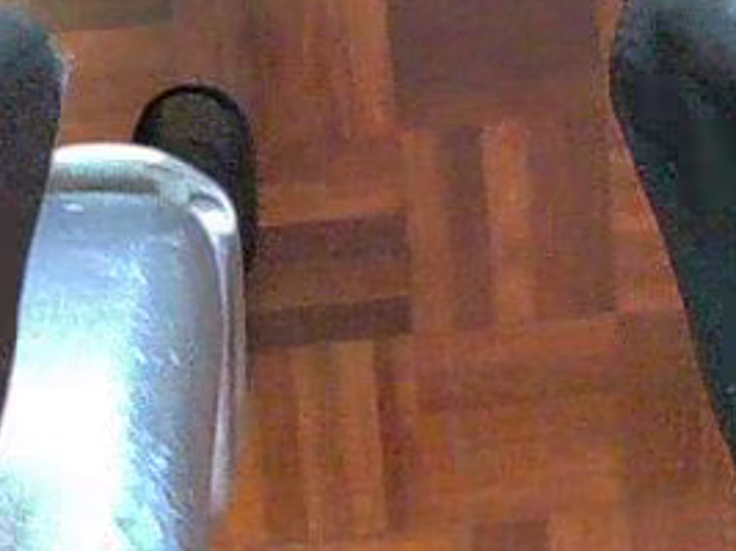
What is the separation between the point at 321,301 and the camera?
27.70 inches

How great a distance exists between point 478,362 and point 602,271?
3.93 inches

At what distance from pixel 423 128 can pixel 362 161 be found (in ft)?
0.142

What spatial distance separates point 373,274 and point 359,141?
3.36 inches

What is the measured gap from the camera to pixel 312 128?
2.213 ft

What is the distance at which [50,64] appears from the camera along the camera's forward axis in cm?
9.5

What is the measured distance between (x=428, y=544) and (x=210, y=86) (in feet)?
1.093

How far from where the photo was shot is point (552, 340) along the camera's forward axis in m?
0.730

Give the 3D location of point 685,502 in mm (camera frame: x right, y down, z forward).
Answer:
(211, 151, 766)

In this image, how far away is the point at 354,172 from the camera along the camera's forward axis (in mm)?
685

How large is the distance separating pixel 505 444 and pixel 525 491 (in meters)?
0.035

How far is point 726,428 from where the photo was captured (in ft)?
0.288

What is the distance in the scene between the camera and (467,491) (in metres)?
0.745

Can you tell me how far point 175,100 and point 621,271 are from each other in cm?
30.8

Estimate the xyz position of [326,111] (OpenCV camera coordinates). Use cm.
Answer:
(-2.7, -10.2, 67.3)

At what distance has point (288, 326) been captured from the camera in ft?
2.314

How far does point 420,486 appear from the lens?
2.429 feet

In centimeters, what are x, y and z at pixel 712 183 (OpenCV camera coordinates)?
(2.6, -0.7, 8.5)
